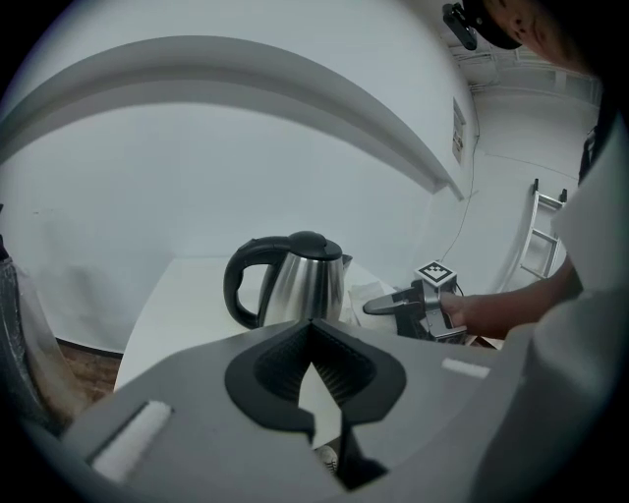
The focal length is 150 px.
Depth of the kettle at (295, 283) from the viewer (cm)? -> 19.7 cm
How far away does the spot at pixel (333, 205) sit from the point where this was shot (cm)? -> 66.0 cm
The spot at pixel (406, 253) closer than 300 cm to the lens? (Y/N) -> Y
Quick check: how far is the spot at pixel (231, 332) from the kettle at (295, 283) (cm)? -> 20.4 cm
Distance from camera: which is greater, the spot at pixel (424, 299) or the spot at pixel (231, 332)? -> the spot at pixel (231, 332)
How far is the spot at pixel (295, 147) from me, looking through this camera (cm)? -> 48.1 cm
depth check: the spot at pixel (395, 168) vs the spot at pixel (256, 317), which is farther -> the spot at pixel (395, 168)
